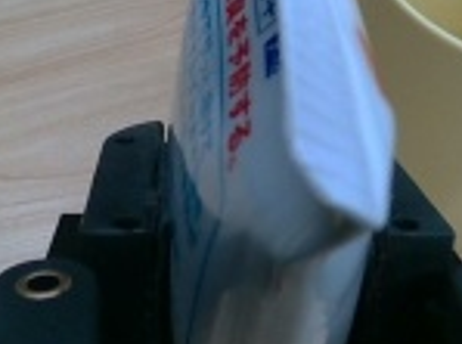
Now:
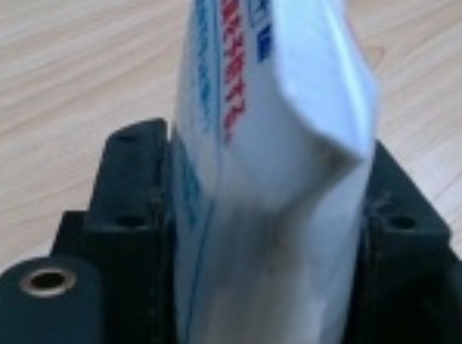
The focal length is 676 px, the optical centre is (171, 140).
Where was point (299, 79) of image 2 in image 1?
moved
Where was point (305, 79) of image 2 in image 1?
moved
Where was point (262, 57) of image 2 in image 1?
on the gripper
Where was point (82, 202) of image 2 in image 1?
out of view
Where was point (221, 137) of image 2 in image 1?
on the gripper
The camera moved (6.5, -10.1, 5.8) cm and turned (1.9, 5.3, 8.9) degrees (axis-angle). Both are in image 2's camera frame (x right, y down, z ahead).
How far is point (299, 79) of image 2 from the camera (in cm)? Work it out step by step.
In image 1: it moved, so can't triangulate
Depth by eye ≈ 6.6 cm
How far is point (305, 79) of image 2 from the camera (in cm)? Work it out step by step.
In image 1: it moved, so can't triangulate
Depth by eye ≈ 6.7 cm
